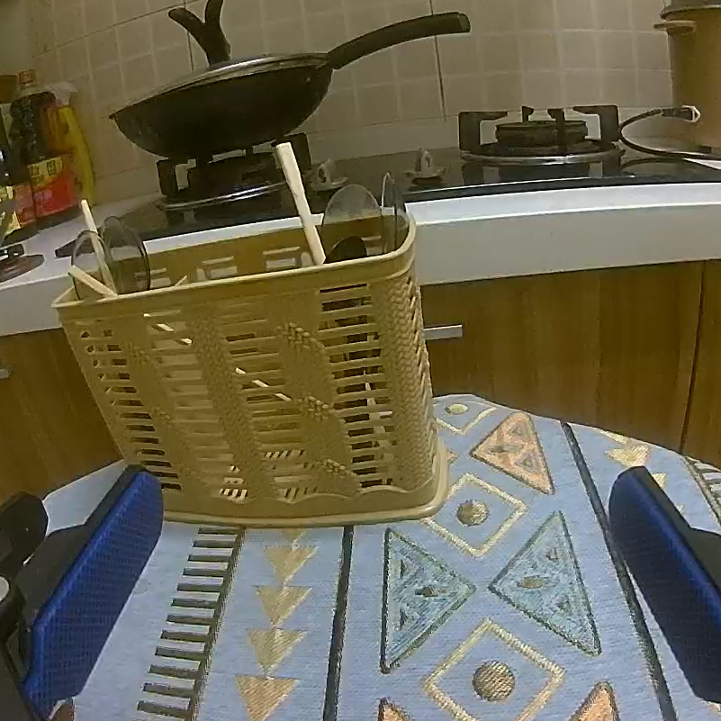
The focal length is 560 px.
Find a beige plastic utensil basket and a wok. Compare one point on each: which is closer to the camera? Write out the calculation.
Beige plastic utensil basket: pixel (269, 386), depth ≈ 24.7 cm
Wok: pixel (229, 106), depth ≈ 58.4 cm
Comparison: 24.7 < 58.4
Closer: beige plastic utensil basket
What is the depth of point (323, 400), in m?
0.249
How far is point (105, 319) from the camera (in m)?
0.240
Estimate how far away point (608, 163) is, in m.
0.560
